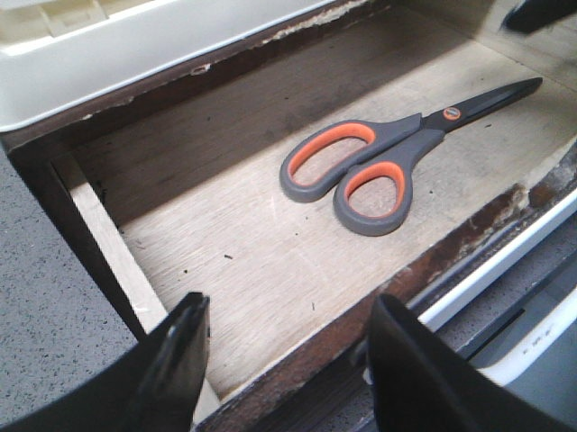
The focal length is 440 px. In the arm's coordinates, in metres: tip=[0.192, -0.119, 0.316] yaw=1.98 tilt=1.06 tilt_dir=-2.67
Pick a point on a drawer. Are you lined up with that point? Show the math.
Drawer: pixel (226, 261)
Spot straight below the gripper: (292, 348)
Error right in the image ≈ -0.040 m
Error up in the image ≈ 0.076 m
Image right, in the arm's axes = (cos(yaw), sin(yaw)) = (cos(1.98), sin(1.98)) = (-0.398, 0.917)
Image up, in the arm's axes = (-sin(yaw), cos(yaw)) = (-0.917, -0.398)
Move = error right × image right + error up × image up = -0.040 × (-0.398, 0.917) + 0.076 × (-0.917, -0.398) = (-0.054, -0.067) m
Target = tip + move = (0.192, -0.119) + (-0.054, -0.067) = (0.138, -0.186) m
Distance to move = √((-0.054)² + (-0.067)²) = 0.086 m
Lined up (within 0.02 m)? 0.086 ≥ 0.02, so no
